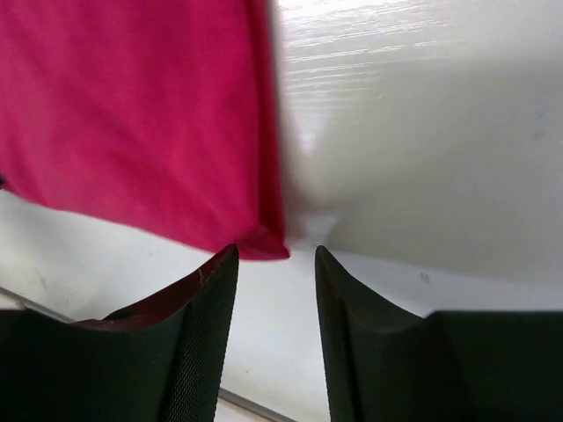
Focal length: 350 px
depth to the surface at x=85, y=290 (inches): 13.6
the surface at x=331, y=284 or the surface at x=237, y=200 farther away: surface at x=237, y=200
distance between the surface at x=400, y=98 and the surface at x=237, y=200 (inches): 2.9
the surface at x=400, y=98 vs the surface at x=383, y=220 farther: surface at x=383, y=220
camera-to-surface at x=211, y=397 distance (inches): 3.9
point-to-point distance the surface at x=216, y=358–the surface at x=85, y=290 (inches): 12.0
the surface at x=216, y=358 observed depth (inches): 4.2
